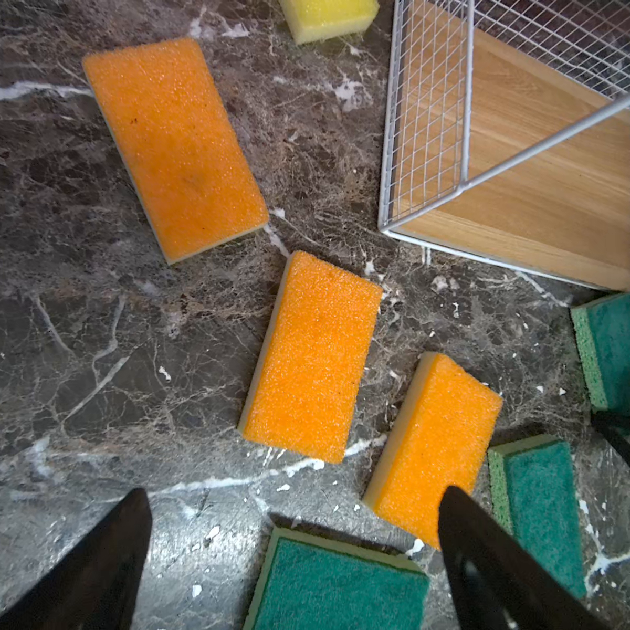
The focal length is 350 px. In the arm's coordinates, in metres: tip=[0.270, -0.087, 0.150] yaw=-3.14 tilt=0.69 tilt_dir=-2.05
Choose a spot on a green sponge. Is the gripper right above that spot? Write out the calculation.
Green sponge: pixel (327, 583)
Where the gripper would land: (214, 418)
Error right in the picture ≈ 0.069 m
Error up in the picture ≈ -0.094 m
Picture right, in the arm's axes = (cos(yaw), sin(yaw)) = (cos(-3.14), sin(-3.14)) = (-1.000, -0.002)
Picture up, in the arm's axes = (-sin(yaw), cos(yaw)) = (0.002, -1.000)
Move = error right · picture right + error up · picture up = 0.069 · (-1.000, -0.002) + (-0.094) · (0.002, -1.000) = (-0.069, 0.094) m
Goal = tip + move = (0.270, -0.087) + (-0.069, 0.094) = (0.201, 0.007) m
Length of the move = √((-0.069)² + 0.094²) = 0.117 m
Lined up (within 0.02 m)? 0.117 ≥ 0.02, so no
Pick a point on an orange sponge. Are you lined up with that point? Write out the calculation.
Orange sponge: pixel (153, 86)
Where the gripper would land: (214, 418)
Error right in the picture ≈ -0.044 m
Error up in the picture ≈ 0.184 m
Picture right, in the arm's axes = (cos(yaw), sin(yaw)) = (cos(-3.14), sin(-3.14)) = (-1.000, -0.002)
Picture up, in the arm's axes = (-sin(yaw), cos(yaw)) = (0.002, -1.000)
Move = error right · picture right + error up · picture up = -0.044 · (-1.000, -0.002) + 0.184 · (0.002, -1.000) = (0.044, -0.184) m
Goal = tip + move = (0.270, -0.087) + (0.044, -0.184) = (0.314, -0.271) m
Length of the move = √(0.044² + (-0.184)²) = 0.189 m
Lined up (within 0.02 m)? 0.189 ≥ 0.02, so no
